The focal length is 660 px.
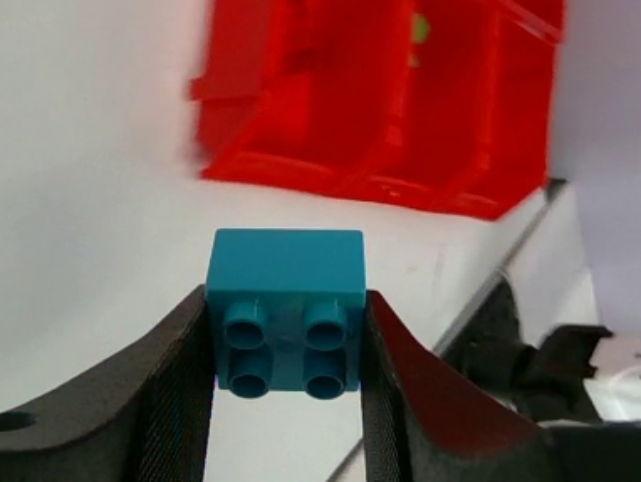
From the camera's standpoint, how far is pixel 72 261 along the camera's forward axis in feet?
1.23

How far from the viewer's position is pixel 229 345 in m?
0.13

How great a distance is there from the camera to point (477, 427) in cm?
7.6

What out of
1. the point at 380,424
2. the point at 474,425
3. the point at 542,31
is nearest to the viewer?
the point at 474,425

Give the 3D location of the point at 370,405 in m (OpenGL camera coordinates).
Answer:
(0.009, -0.030, -0.119)

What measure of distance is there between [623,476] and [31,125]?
36.5cm

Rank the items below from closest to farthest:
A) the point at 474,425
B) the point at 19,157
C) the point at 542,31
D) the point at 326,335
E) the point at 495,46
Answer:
the point at 474,425 → the point at 326,335 → the point at 19,157 → the point at 495,46 → the point at 542,31

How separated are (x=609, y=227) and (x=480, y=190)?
0.28 meters

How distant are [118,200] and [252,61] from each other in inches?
4.52

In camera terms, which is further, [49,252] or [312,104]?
[312,104]

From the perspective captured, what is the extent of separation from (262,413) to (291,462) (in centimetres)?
5.5

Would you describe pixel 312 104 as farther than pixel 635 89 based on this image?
No

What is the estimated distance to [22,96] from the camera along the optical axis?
1.127 feet

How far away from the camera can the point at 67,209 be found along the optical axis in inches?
14.48

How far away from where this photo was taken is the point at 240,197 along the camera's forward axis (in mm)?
459

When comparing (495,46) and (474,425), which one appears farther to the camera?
(495,46)

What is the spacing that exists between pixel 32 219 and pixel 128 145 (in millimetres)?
72

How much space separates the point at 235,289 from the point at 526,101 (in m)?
0.57

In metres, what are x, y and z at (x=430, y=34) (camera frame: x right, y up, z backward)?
(0.095, 0.179, -0.564)

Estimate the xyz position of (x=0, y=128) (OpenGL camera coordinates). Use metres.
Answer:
(-0.167, 0.059, -0.337)

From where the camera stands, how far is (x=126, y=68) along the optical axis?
386 millimetres

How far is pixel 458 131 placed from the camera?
546 mm

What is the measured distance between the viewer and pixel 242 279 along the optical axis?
0.415 feet
